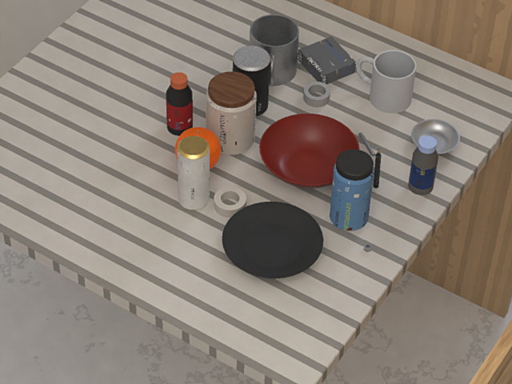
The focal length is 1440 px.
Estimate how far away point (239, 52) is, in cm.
254.9
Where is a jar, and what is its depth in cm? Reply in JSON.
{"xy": [351, 190], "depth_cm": 235.1}
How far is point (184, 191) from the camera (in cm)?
242.4
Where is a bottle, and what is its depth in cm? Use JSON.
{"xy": [423, 166], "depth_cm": 244.1}
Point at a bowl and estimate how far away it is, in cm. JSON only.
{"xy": [438, 131], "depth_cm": 259.3}
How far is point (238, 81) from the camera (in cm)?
248.7
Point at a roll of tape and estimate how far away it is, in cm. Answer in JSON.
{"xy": [226, 195], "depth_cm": 246.9}
